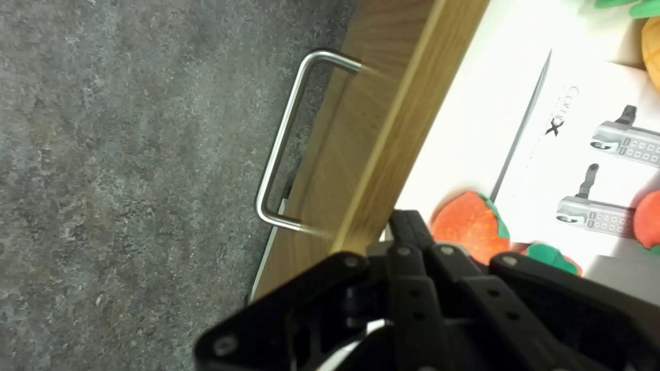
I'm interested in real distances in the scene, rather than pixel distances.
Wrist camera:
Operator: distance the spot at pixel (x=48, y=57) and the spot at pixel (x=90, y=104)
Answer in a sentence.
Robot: The Euclidean distance from the spot at pixel (x=48, y=57) to the spot at pixel (x=90, y=104) measures 0.128 metres.
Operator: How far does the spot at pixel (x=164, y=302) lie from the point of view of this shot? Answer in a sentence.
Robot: In camera coordinates, the spot at pixel (x=164, y=302) has a depth of 1.126 metres.
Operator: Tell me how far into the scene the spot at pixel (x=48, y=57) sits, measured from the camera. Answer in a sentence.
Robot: In camera coordinates, the spot at pixel (x=48, y=57) has a depth of 0.869 metres.
